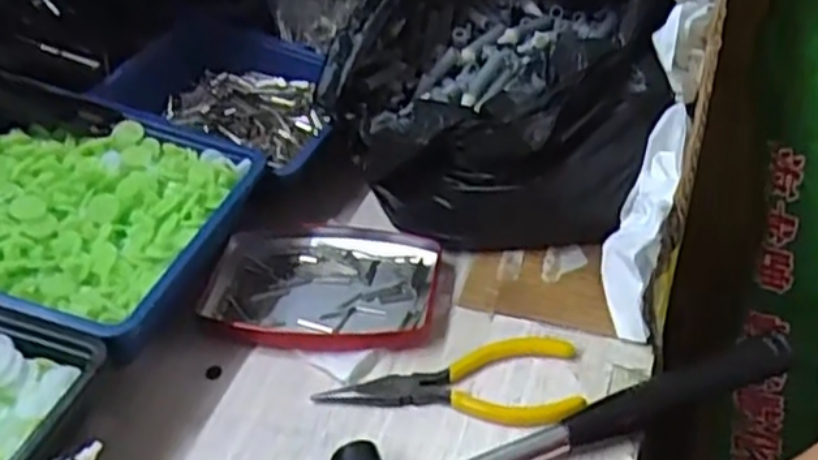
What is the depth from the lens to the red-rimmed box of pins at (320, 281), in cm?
45.9
